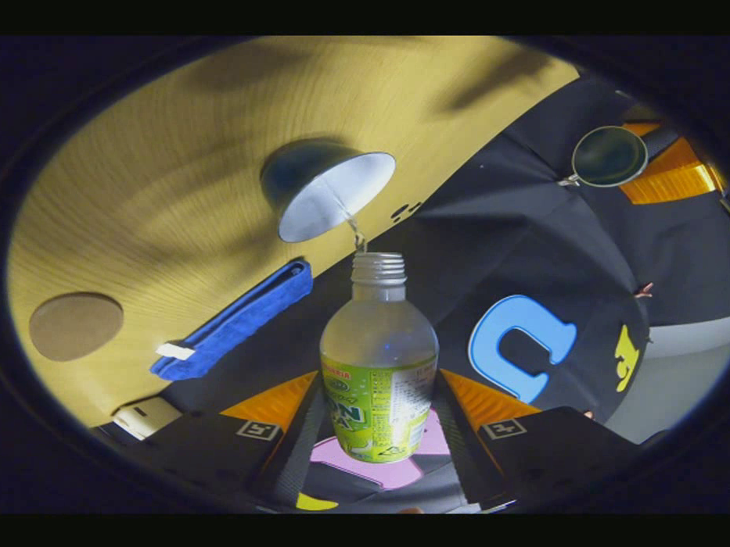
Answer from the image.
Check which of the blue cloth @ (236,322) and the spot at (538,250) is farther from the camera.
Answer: spot at (538,250)
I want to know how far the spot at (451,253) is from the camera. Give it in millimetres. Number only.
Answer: 619
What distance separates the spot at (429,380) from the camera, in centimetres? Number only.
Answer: 11.3
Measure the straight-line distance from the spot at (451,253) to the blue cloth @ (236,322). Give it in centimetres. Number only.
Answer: 55.0
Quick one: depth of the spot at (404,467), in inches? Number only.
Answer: 12.0
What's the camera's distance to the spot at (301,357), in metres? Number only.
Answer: 0.433
